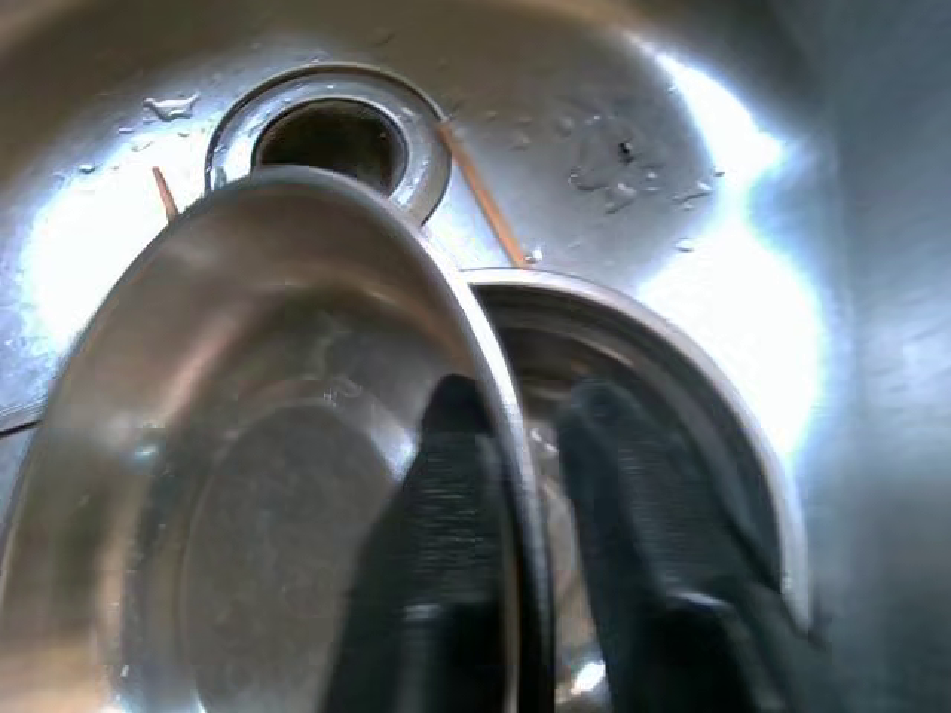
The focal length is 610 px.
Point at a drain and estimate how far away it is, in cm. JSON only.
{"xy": [354, 122], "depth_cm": 28.5}
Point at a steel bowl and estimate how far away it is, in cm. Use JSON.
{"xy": [226, 441], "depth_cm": 17.2}
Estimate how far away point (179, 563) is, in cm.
17.1
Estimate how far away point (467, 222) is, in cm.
26.6
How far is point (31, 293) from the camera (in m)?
0.24
